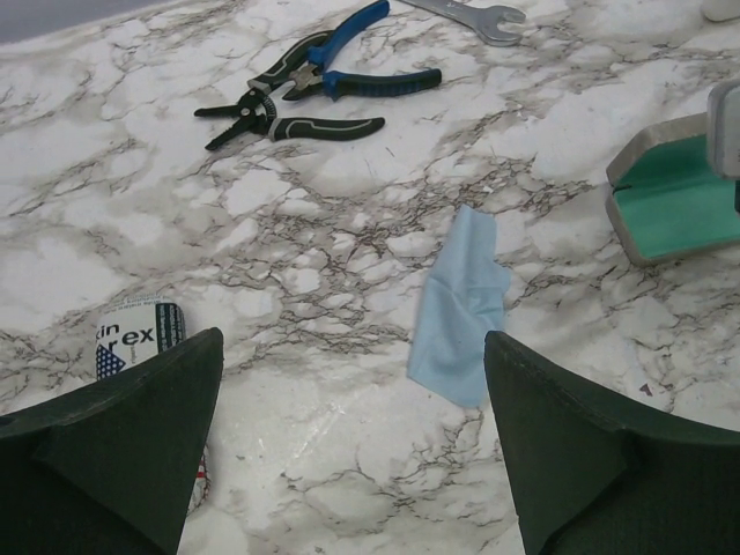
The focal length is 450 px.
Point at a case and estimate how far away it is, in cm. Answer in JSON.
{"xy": [668, 207], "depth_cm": 36.6}
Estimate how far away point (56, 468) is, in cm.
7.0
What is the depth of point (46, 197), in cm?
40.6
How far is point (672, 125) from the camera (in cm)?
30.2
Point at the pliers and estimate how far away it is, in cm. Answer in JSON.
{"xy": [312, 80], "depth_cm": 41.6}
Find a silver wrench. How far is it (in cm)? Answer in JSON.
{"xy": [483, 20], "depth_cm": 44.6}
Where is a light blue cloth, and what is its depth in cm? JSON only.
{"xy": [466, 286], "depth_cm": 33.8}
